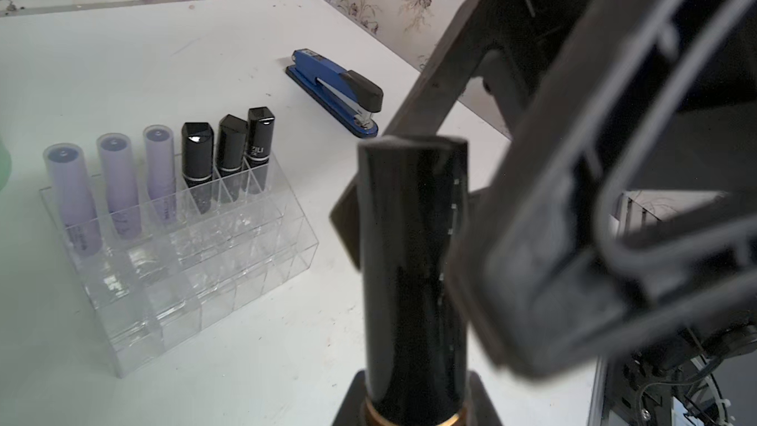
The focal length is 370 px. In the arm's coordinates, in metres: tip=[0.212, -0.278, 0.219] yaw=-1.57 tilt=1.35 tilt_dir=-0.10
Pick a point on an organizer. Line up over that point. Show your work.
Organizer: pixel (240, 292)
Where the gripper would land: below the picture
Error right in the picture ≈ -0.066 m
Error up in the picture ≈ 0.132 m
Picture right, in the arm's axes = (cos(yaw), sin(yaw)) = (cos(-1.57), sin(-1.57)) = (0.001, -1.000)
Picture up, in the arm's axes = (-sin(yaw), cos(yaw)) = (1.000, 0.001)
Move = error right · picture right + error up · picture up = -0.066 · (0.001, -1.000) + 0.132 · (1.000, 0.001) = (0.132, 0.066) m
Goal = tip + move = (0.212, -0.278) + (0.132, 0.066) = (0.344, -0.212) m
Distance to move = √(0.132² + 0.066²) = 0.148 m
Lined up before moving (within 0.02 m)? 0.148 ≥ 0.02, so no
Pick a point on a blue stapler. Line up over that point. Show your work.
Blue stapler: pixel (338, 90)
Where the gripper would land: below the picture
Error right in the picture ≈ -0.041 m
Error up in the picture ≈ 0.407 m
Picture right, in the arm's axes = (cos(yaw), sin(yaw)) = (cos(-1.57), sin(-1.57)) = (0.001, -1.000)
Picture up, in the arm's axes = (-sin(yaw), cos(yaw)) = (1.000, 0.001)
Move = error right · picture right + error up · picture up = -0.041 · (0.001, -1.000) + 0.407 · (1.000, 0.001) = (0.407, 0.041) m
Goal = tip + move = (0.212, -0.278) + (0.407, 0.041) = (0.619, -0.237) m
Distance to move = √(0.407² + 0.041²) = 0.409 m
Lined up before moving (within 0.02 m)? 0.409 ≥ 0.02, so no
